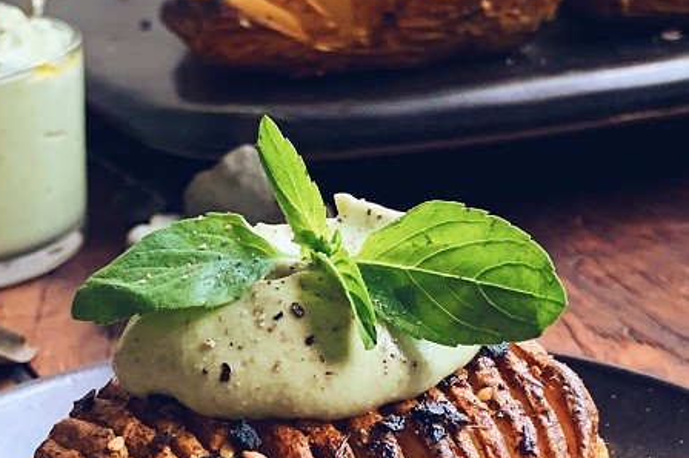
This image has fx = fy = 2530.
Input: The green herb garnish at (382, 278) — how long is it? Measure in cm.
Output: Measured end to end, the green herb garnish at (382, 278) is approximately 7.9 cm.
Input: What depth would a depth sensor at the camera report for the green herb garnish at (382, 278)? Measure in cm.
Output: The green herb garnish at (382, 278) lies at roughly 43.9 cm from the camera.
